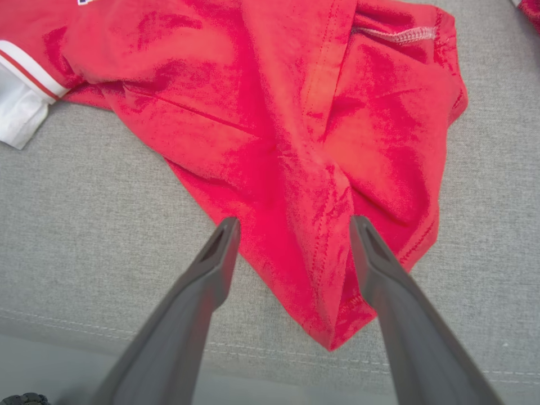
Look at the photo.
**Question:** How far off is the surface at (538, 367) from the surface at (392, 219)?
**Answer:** About 4.7 inches, straight-line.

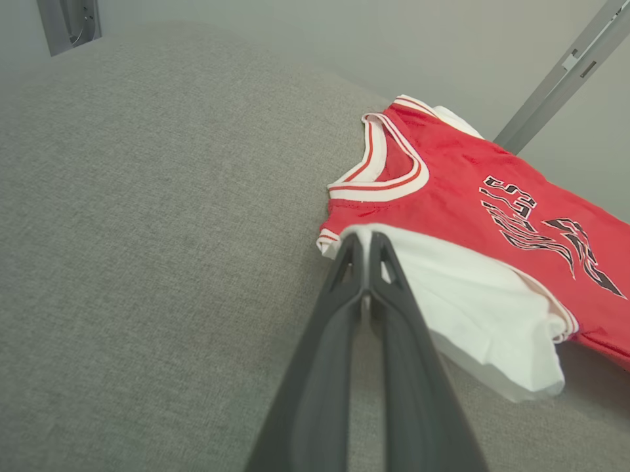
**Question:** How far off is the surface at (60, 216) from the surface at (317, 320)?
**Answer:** About 7.8 inches, straight-line.

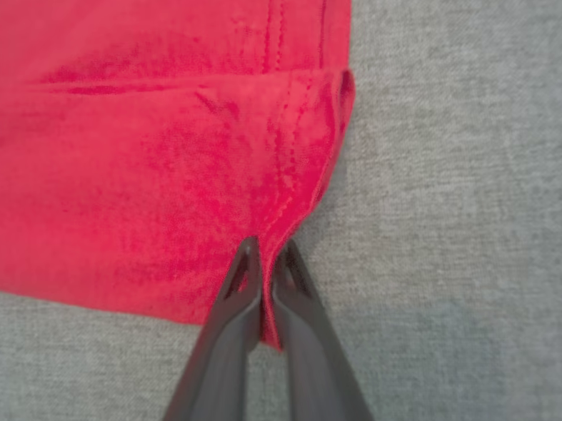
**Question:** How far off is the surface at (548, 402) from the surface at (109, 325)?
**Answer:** About 4.6 inches, straight-line.

